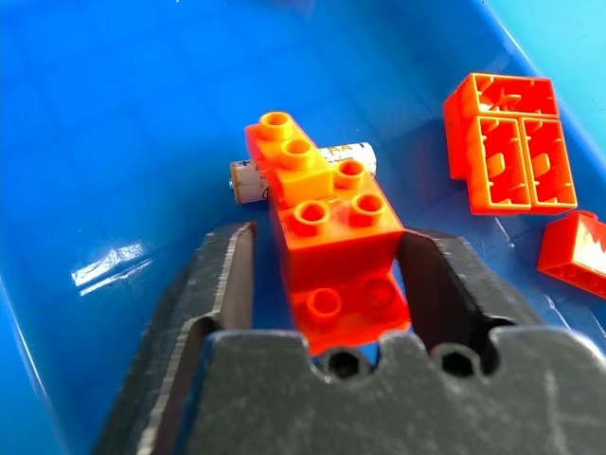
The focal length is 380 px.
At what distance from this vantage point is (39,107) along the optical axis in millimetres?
135

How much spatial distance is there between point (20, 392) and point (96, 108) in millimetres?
97

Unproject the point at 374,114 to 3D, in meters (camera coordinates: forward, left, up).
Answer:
(0.157, -0.032, 0.047)

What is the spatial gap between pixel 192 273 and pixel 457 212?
11.1 centimetres

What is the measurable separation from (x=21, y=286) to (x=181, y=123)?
76mm

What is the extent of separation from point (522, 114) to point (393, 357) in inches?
4.66

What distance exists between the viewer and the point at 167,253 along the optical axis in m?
0.13

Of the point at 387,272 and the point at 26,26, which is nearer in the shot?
the point at 387,272

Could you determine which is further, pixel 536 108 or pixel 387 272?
pixel 536 108

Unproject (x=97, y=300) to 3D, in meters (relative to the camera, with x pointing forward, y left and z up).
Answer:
(0.117, 0.063, -0.023)

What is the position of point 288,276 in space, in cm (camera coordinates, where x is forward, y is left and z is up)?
(10.3, 0.3, -1.4)

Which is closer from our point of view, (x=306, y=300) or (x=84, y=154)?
(x=306, y=300)

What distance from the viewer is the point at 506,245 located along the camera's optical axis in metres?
0.14

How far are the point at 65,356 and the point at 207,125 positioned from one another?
0.297ft

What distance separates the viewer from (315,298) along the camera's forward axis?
0.10m

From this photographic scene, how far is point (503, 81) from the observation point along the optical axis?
13.4cm

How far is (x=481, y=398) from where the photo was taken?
4.9 centimetres

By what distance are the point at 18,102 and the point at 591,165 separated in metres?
0.22

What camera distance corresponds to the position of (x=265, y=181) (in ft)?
0.42

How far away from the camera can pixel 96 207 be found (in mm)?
127

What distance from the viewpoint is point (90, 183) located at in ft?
0.42
